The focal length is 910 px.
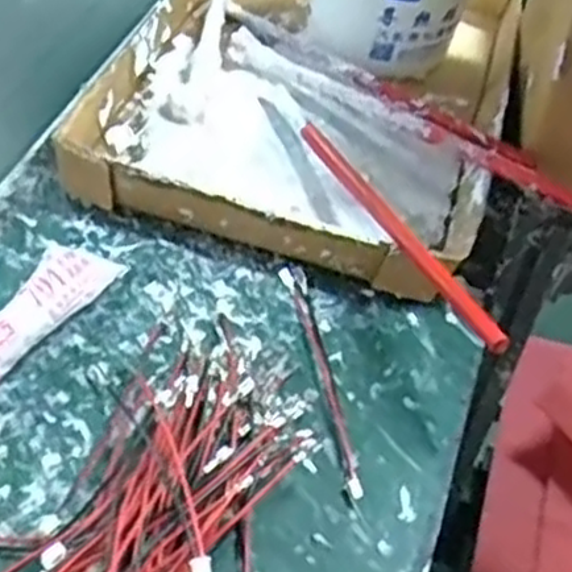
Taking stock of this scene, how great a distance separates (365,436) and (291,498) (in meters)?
0.049

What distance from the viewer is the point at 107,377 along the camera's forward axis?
446 millimetres

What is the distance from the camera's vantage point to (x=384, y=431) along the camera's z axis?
0.442 metres

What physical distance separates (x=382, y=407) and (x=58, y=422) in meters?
0.155

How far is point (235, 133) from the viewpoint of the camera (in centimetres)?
57.1

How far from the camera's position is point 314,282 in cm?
49.8

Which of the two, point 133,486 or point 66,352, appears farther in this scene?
point 66,352

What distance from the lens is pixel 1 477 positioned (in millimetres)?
409

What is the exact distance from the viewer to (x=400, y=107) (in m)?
0.565

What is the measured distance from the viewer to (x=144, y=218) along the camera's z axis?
51.8 cm

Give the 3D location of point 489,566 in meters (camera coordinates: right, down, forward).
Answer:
(0.195, 0.267, 0.887)

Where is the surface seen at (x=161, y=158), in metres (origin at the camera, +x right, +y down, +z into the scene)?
(-0.075, -0.077, 0.550)

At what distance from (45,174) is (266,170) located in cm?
13.1

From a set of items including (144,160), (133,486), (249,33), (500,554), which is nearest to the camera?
(133,486)

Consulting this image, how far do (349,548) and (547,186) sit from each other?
232 mm

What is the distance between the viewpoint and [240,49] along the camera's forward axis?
61.3 cm

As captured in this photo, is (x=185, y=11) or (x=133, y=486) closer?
(x=133, y=486)

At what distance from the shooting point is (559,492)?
95.6 centimetres

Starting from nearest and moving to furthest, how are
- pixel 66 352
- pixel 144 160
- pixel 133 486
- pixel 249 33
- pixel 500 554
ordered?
pixel 133 486 → pixel 66 352 → pixel 144 160 → pixel 249 33 → pixel 500 554

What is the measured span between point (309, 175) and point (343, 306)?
10.3 centimetres

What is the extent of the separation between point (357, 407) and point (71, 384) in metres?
0.139

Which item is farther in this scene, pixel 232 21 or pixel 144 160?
pixel 232 21

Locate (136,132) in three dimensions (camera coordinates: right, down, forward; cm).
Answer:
(-9.3, -9.5, 56.3)
